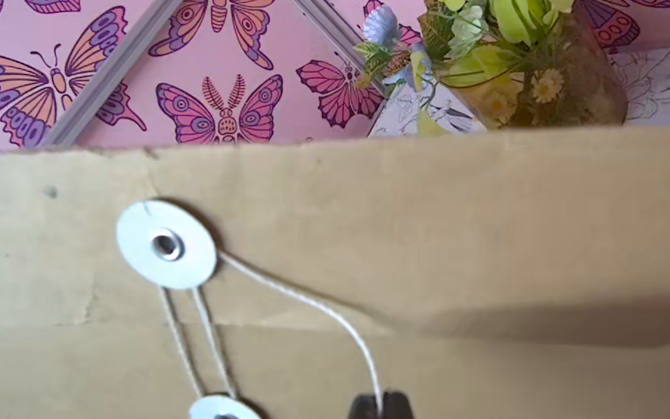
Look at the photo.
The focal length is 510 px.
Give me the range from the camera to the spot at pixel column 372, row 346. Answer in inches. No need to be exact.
5 inches
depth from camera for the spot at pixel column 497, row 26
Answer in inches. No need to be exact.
20 inches
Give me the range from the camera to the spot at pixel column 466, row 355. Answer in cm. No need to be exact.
12 centimeters
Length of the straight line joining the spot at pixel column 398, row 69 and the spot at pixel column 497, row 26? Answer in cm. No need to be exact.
12 centimeters
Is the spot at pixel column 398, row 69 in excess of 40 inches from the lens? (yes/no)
No
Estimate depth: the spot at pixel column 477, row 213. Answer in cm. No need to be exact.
10 centimeters
